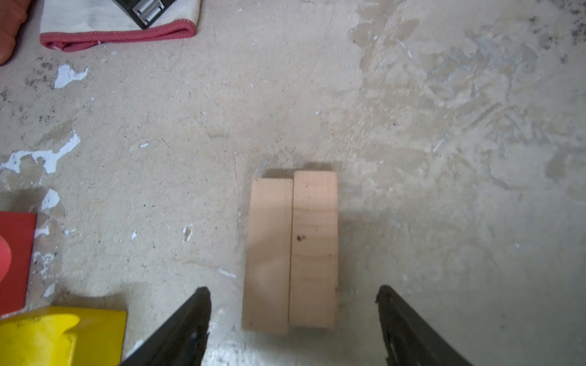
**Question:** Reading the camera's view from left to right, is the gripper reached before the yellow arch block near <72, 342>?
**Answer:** no

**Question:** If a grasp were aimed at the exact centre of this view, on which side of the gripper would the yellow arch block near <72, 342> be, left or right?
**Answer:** left

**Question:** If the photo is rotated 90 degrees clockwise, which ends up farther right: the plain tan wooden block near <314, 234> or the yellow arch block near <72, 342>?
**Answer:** the plain tan wooden block

